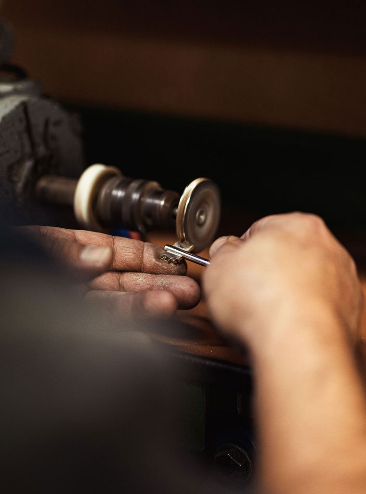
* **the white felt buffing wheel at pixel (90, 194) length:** 1.6 in
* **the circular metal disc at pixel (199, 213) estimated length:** 1.7 in
